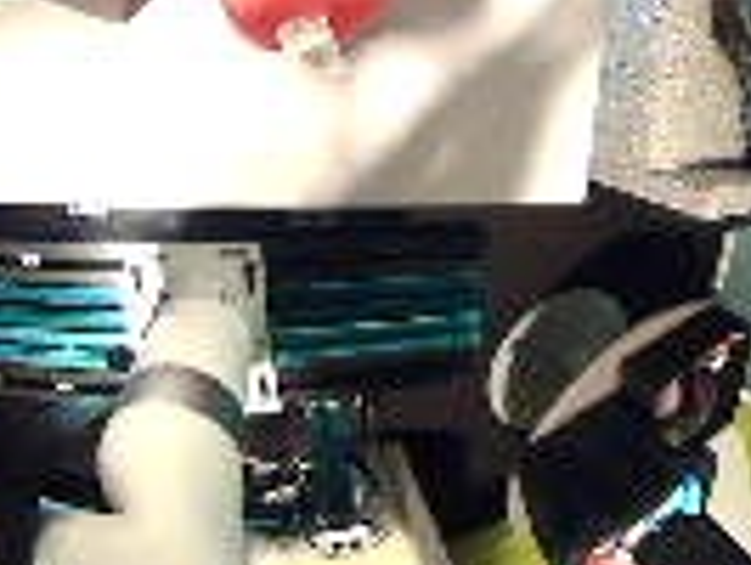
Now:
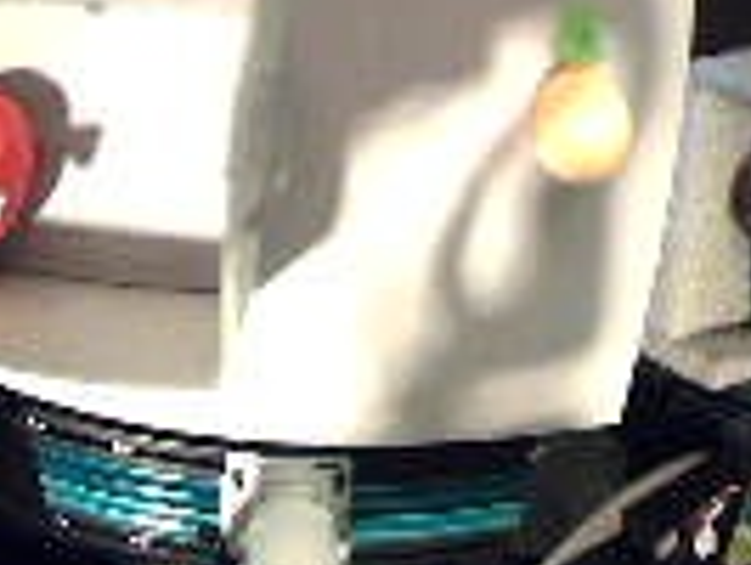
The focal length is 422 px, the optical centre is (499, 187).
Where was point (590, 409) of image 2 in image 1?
[526, 179]
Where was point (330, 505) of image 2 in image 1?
[242, 305]
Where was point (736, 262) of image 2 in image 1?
[724, 92]
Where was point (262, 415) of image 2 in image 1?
[141, 175]
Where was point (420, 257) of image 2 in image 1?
out of view
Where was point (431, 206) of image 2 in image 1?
out of view
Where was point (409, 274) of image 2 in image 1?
out of view
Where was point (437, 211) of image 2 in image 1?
out of view
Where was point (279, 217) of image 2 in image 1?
out of view
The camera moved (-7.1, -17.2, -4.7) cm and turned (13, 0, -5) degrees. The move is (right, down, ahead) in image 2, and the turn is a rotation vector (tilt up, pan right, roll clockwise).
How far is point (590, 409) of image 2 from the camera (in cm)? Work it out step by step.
Match in image 1: (526, 179)
Lens distortion: too large to triangulate
Estimated depth ≈ 46.2 cm
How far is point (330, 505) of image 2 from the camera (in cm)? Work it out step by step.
Match in image 1: (242, 305)
Lens distortion: too large to triangulate
Estimated depth ≈ 36.2 cm
